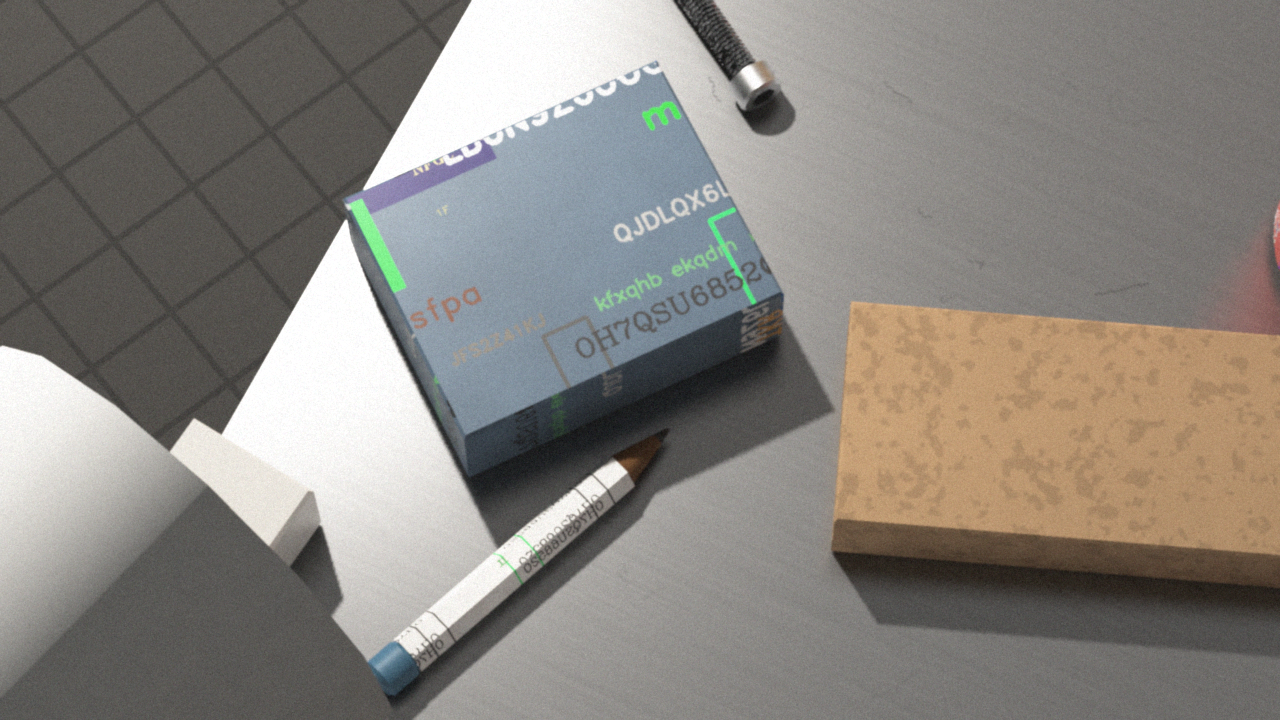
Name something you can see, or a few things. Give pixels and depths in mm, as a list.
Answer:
- box (564, 267): 984 mm

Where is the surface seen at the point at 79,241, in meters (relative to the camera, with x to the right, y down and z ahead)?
(-0.143, -0.030, 1.018)

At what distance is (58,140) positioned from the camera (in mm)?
1029

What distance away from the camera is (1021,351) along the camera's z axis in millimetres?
981

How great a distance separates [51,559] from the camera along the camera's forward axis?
57.5 centimetres

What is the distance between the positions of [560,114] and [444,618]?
13.0 centimetres

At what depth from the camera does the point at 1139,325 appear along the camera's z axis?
3.227 feet

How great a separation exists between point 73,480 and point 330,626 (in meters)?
0.04

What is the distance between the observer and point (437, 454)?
3.267 ft

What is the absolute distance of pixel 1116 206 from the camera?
1.02 m

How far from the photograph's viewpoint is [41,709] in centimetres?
56.9

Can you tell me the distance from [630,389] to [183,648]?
0.42m

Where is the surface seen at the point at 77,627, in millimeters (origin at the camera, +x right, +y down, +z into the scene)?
(-80, 38, 571)

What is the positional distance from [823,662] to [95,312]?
0.671 ft

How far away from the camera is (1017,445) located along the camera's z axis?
3.188 ft
